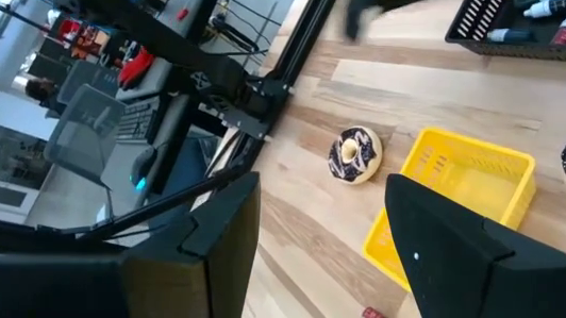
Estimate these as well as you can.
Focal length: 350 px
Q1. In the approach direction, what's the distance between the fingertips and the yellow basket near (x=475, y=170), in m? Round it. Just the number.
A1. 0.23

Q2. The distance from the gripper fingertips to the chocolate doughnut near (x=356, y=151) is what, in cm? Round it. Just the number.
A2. 37

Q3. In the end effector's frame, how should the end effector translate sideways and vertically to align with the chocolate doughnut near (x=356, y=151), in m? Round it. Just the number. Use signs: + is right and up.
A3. (+0.08, -0.14)

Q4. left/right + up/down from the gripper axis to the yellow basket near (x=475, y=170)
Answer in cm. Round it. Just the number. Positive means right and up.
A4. (+19, -12)

